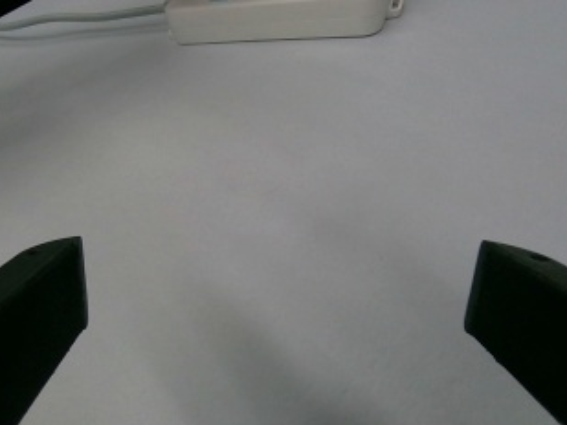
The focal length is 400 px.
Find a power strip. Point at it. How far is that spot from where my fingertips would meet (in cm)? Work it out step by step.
Where the fingertips would meet: at (265, 242), depth ≈ 11.2 cm
Power strip: at (206, 21), depth ≈ 29.9 cm
Forward = object depth - fingertip depth = 29.9 - 11.2 = 18.7 cm
Right of the fingertips ≈ -3.0 cm
Down from the fingertips ≈ -15.6 cm
Total distance = sqrt(forward^2 + right^2 + down^2) = sqrt(18.7^2 + (-3.0)^2 + (-15.6)^2) = 24.5 cm
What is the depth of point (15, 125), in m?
0.319
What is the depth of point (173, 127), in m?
0.262
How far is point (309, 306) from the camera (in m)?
0.164
